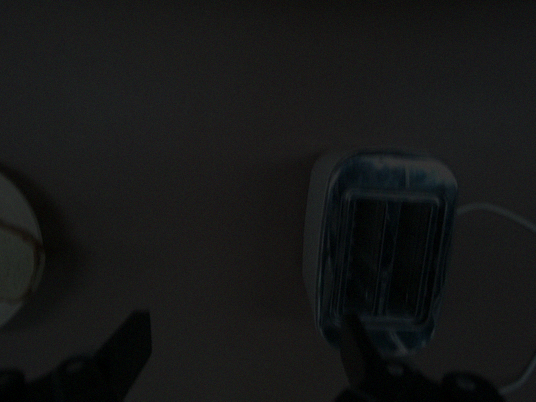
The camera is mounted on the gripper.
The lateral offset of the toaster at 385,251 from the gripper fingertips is 146 mm to the right.
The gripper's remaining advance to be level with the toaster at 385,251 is 208 mm.
